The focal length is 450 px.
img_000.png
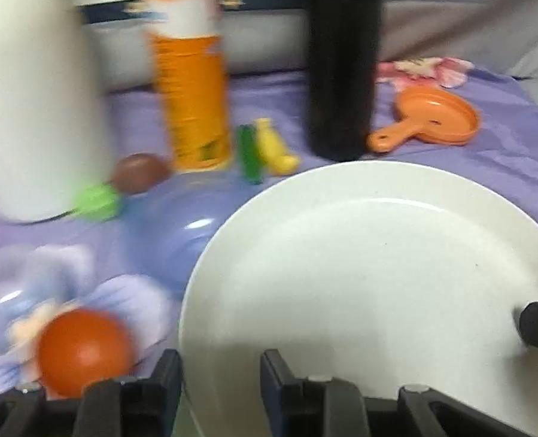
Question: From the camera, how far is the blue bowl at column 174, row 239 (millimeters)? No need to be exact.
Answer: 341 millimeters

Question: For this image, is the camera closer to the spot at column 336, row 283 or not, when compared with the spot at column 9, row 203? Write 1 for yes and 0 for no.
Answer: 1

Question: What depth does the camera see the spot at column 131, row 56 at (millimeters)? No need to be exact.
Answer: 416 millimeters

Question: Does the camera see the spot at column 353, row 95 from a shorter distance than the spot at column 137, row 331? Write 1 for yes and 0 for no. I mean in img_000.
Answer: 0

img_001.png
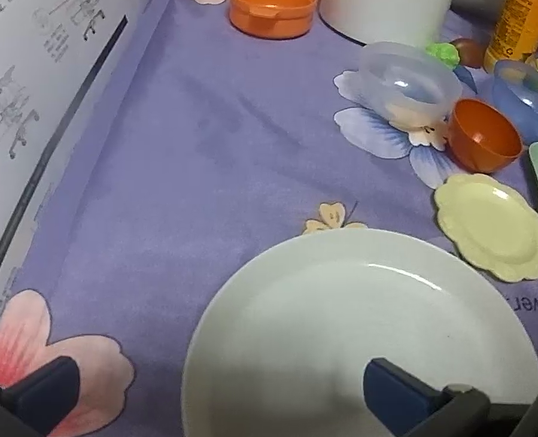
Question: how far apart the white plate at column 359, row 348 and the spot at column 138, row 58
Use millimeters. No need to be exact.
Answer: 301 millimeters

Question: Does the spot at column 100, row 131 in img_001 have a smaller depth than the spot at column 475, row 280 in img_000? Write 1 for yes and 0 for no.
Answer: 0

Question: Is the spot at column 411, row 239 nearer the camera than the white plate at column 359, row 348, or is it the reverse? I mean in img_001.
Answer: the white plate at column 359, row 348

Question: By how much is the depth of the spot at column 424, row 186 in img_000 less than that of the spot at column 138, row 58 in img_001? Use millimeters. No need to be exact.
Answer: 136 millimeters

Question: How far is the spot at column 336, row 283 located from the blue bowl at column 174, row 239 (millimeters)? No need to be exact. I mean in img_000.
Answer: 174 millimeters

